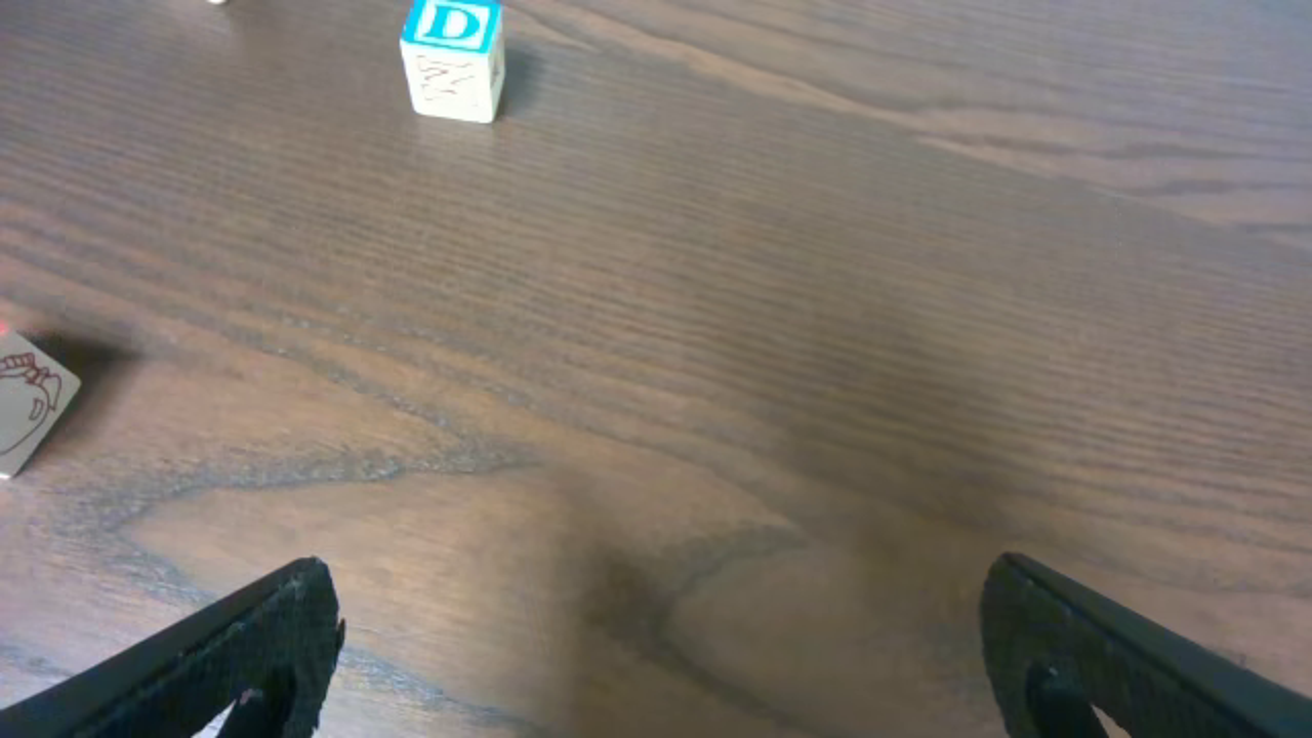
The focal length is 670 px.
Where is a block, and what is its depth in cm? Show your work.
Position in the image: (454, 39)
Edges: (404, 61), (503, 61)
Size in the image = 503 - 404 = 99 px
Actual size ≈ 3.3 cm
Depth = focal length × actual size / size in the image = 670 × 3.3 / 99 = 22.3 cm
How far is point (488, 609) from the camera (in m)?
0.17
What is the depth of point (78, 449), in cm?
17.5
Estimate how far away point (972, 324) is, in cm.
23.6
